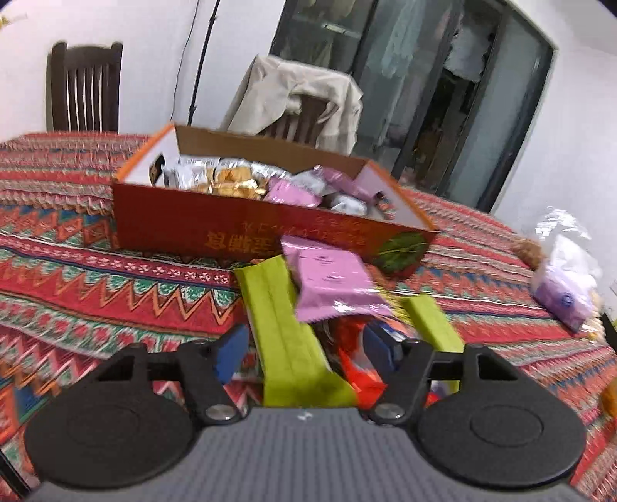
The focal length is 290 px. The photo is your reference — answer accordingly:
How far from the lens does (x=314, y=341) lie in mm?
178

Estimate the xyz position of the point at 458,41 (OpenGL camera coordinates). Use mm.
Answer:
(1519, 2144, -1964)

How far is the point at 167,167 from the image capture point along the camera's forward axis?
33.2 centimetres

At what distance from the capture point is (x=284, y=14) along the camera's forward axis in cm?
133.0

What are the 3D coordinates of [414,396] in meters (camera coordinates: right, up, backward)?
(0.028, -0.036, -0.065)

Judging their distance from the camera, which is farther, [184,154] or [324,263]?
[184,154]

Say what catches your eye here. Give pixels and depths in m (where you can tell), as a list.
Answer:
- pink packet [328,282]: 0.209 m
- red packet [359,371]: 0.172 m
- green packet [285,328]: 0.183 m
- purple pack [565,294]
- open red cardboard box [185,228]: 0.234 m

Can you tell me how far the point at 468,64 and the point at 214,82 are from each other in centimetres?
247.9

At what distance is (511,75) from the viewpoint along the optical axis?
1.62 metres

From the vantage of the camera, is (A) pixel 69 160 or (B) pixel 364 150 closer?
(A) pixel 69 160

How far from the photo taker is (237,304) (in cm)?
22.7

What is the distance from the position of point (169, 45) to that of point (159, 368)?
1594 millimetres

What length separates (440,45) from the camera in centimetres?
152.6

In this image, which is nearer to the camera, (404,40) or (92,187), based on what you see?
(92,187)

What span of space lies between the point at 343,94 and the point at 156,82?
3.031 ft

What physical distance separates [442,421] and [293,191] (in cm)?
34.1

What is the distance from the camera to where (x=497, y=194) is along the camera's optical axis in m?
2.31

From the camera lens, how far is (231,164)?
0.41 meters
